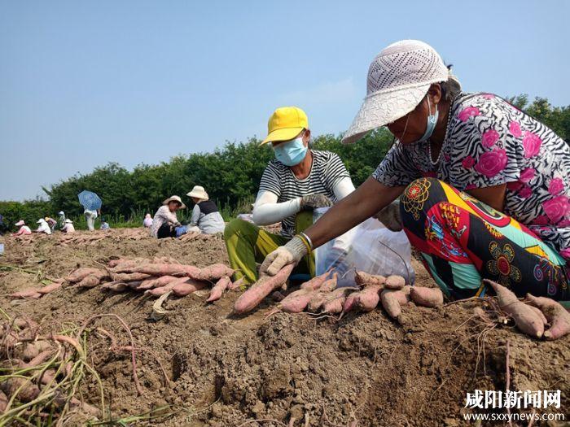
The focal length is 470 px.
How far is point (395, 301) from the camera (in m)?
1.884
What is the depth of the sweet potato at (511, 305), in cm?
157.7
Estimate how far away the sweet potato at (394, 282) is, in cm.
194.2
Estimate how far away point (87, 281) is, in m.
3.150
